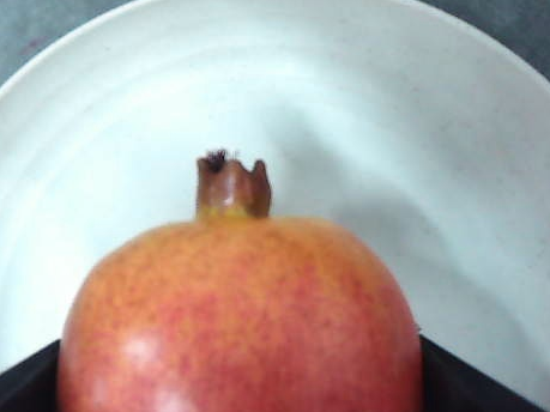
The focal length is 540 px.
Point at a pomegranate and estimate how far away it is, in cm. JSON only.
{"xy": [240, 374], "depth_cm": 8.4}
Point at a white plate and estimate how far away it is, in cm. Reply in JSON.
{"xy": [397, 125], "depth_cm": 15.5}
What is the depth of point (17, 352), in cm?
16.7
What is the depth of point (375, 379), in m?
0.090
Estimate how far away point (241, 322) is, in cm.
8.7
